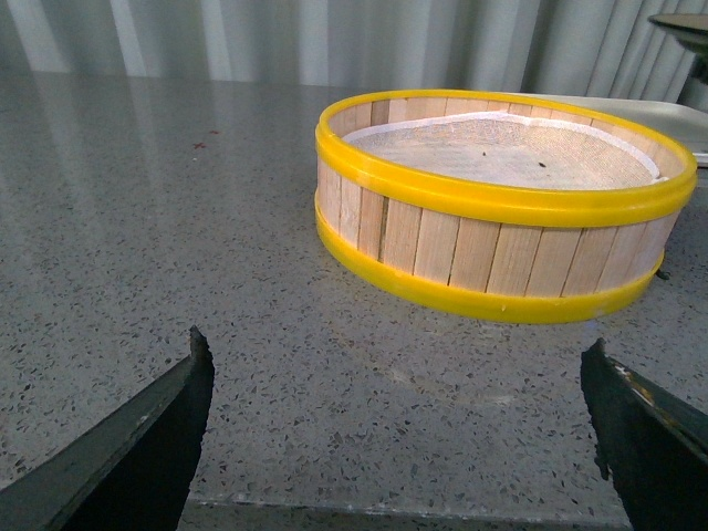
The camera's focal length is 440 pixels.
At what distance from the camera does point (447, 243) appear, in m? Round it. 0.20 m
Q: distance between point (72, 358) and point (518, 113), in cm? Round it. 35 cm
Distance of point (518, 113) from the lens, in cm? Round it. 36 cm
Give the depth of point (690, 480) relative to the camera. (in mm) 71 mm
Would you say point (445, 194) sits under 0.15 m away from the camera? No
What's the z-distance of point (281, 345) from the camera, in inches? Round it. 8 in
